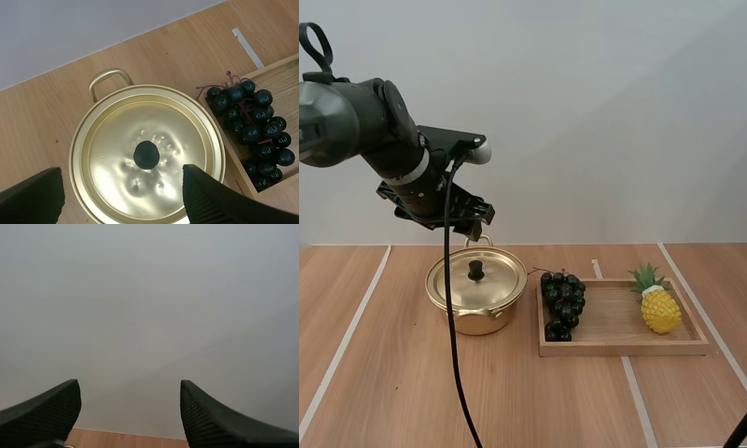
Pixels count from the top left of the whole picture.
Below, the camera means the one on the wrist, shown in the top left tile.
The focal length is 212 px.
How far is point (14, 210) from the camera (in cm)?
7.7
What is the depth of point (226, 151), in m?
0.290
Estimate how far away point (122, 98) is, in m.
0.251
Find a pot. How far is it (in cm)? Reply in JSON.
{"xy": [122, 140], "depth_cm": 23.9}
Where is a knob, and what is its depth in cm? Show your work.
Position in the image: (146, 154)
Endpoints: (133, 155), (159, 155)
Apparent span = 159 - 133 = 26 px
Actual span ≈ 2.6 cm
Depth = focal length × actual span / apparent span = 212 × 2.6 / 26 = 21.2 cm
